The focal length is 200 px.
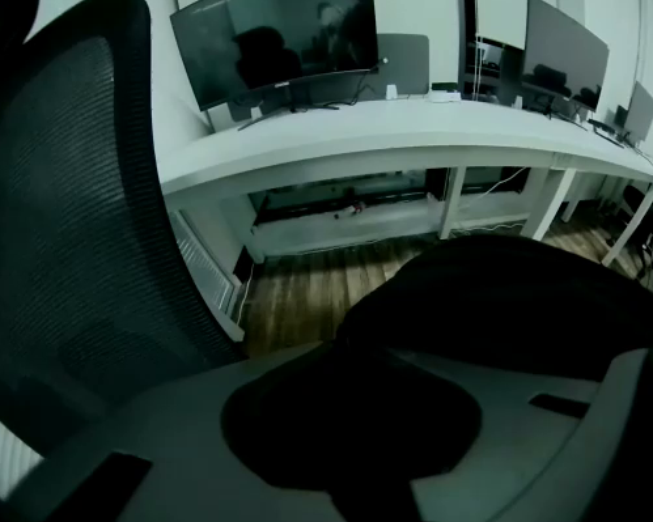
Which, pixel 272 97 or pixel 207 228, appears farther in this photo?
pixel 207 228

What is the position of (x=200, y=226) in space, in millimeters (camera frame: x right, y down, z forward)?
(-643, -166, 920)

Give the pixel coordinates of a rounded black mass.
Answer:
[516,292]

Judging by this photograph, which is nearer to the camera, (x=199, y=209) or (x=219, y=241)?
(x=199, y=209)

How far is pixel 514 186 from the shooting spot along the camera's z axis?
121.6 cm

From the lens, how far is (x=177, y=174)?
31.9 centimetres

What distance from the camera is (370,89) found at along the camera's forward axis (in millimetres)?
628

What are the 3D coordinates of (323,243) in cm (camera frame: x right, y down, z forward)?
(-1.8, -11.2, 128.8)

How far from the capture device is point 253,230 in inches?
58.76

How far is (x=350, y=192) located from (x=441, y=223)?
820mm

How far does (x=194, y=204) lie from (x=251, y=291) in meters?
0.89

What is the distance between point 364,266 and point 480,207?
1.02 meters

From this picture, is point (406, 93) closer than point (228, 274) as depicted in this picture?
Yes

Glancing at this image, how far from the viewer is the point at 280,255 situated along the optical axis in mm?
1352

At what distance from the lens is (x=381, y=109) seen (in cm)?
45.0

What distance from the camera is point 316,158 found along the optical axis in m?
0.29

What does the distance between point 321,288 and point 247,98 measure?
955 mm

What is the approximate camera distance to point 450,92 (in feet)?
1.78
